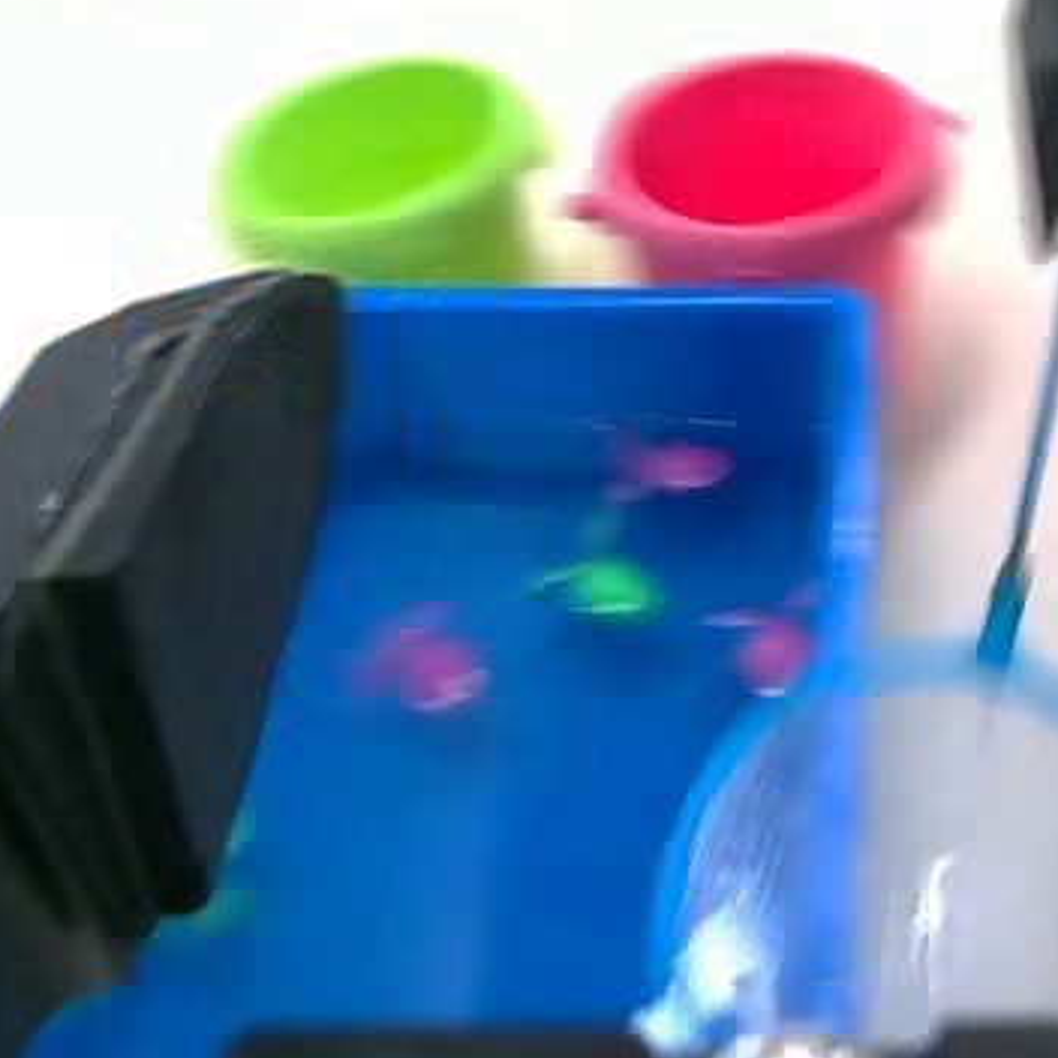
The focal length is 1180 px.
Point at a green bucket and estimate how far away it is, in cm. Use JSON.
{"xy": [425, 211], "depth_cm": 36.2}
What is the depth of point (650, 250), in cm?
34.9
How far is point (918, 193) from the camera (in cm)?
34.5
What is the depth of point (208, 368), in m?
0.07
